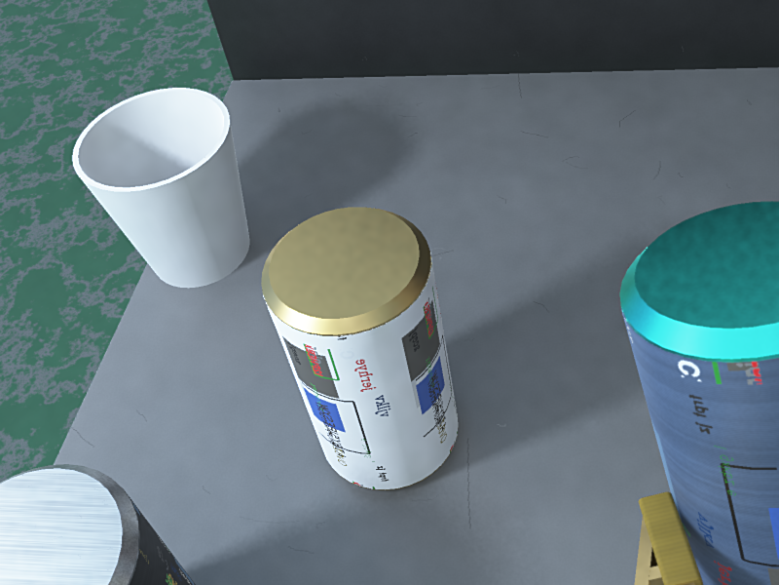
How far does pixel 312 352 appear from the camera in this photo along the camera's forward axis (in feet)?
1.08

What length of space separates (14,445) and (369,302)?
3.979 ft

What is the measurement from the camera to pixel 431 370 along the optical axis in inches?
14.03

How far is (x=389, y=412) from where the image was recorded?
1.166 feet

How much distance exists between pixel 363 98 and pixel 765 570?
1.511ft

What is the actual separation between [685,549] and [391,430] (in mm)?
172

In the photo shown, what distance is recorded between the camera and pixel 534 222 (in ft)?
1.65

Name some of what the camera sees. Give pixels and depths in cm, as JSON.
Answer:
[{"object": "cup", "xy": [180, 209], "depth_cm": 45.4}]

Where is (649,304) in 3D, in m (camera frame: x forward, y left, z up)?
(0.184, -0.054, -0.003)

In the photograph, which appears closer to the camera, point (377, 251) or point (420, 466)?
point (377, 251)

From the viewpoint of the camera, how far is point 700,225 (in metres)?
0.20

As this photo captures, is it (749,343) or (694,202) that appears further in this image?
(694,202)

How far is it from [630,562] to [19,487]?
0.787 feet

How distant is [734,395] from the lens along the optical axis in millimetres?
174

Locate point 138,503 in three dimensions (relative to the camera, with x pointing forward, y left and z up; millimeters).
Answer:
(420, 119, -100)

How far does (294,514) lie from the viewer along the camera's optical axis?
0.40 m

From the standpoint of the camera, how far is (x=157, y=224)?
460 millimetres
